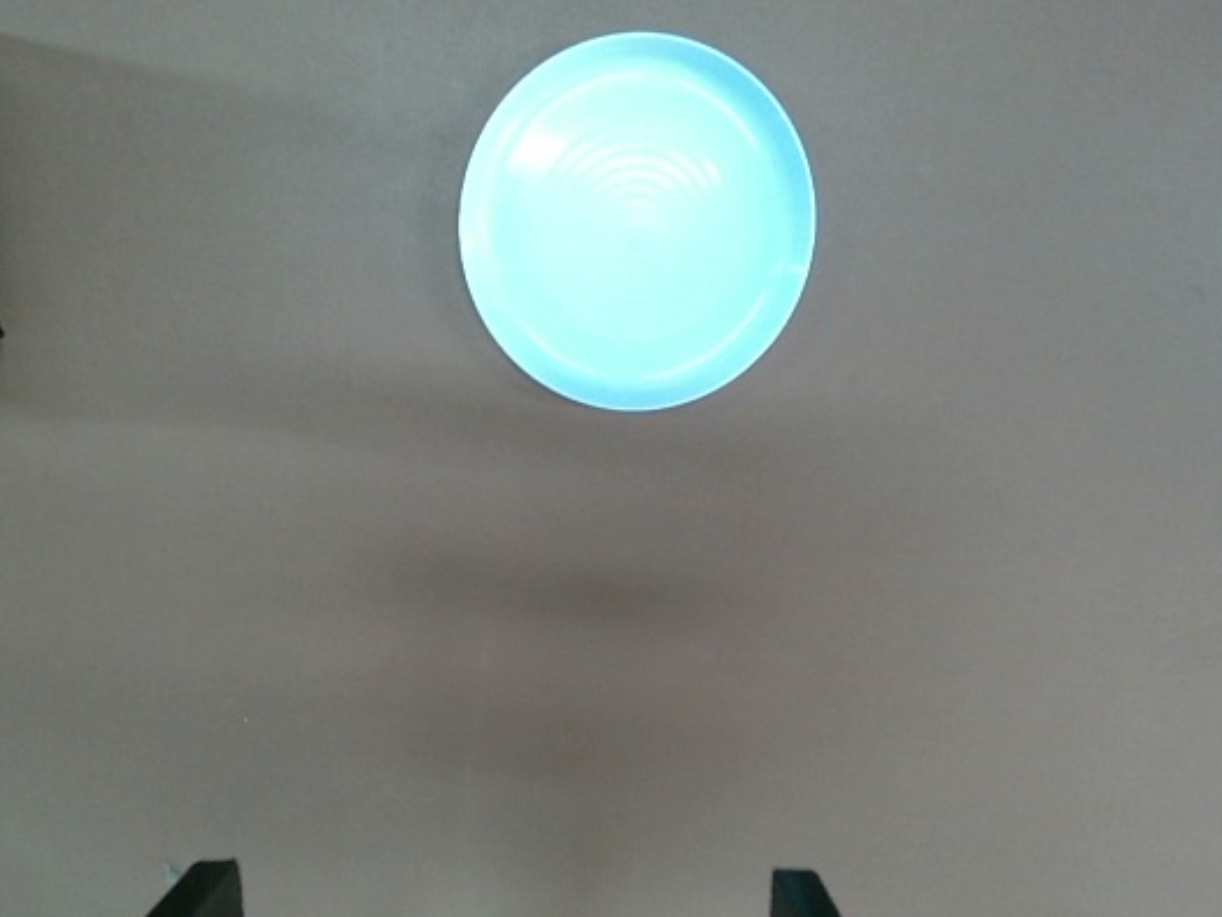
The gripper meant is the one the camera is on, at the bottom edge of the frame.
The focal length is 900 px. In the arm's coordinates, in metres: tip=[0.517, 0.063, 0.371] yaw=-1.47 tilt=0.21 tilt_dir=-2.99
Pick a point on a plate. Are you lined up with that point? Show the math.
Plate: pixel (638, 198)
Spot straight below the gripper: (540, 458)
Gap right in the image: about 0.055 m
Gap up in the image: about 0.140 m
Image right, in the arm's axes = (cos(yaw), sin(yaw)) = (cos(-1.47), sin(-1.47)) = (0.101, -0.995)
Image up, in the arm's axes = (-sin(yaw), cos(yaw)) = (0.995, 0.101)
Move = gap right * image right + gap up * image up = 0.055 * (0.101, -0.995) + 0.140 * (0.995, 0.101) = (0.145, -0.041) m
Goal = tip + move = (0.517, 0.063) + (0.145, -0.041) = (0.662, 0.022) m
Length of the move = sqrt(0.145^2 + (-0.041)^2) = 0.151 m
Lined up (within 0.02 m)? 0.151 >= 0.02, so no
